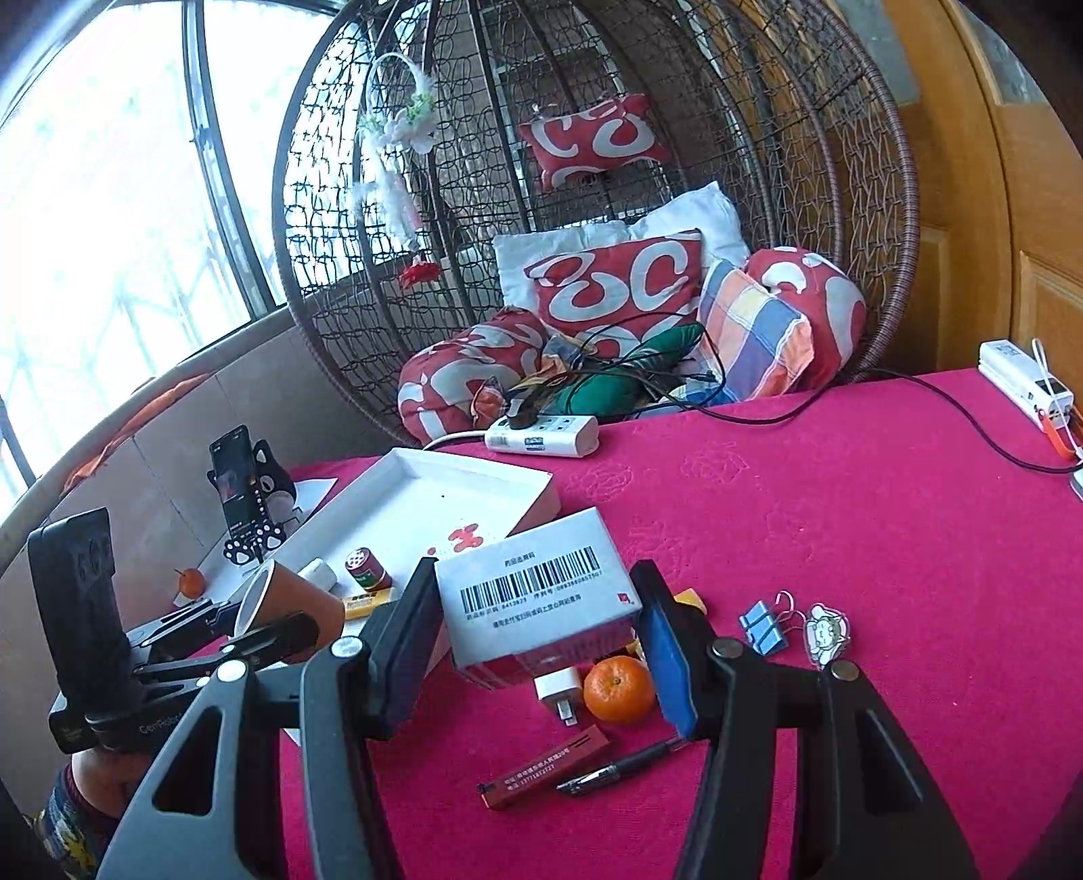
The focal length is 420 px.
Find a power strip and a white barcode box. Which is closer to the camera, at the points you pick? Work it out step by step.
Power strip: pixel (541, 434), depth ≈ 45.2 cm
White barcode box: pixel (535, 589), depth ≈ 10.3 cm
Depths: 10.3 < 45.2
Closer to the camera: white barcode box
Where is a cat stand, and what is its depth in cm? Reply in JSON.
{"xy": [277, 478], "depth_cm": 50.5}
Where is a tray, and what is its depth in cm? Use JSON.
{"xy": [420, 500], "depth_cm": 47.0}
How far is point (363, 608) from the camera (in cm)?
32.8
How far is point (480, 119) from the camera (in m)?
0.739
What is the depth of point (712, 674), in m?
0.071
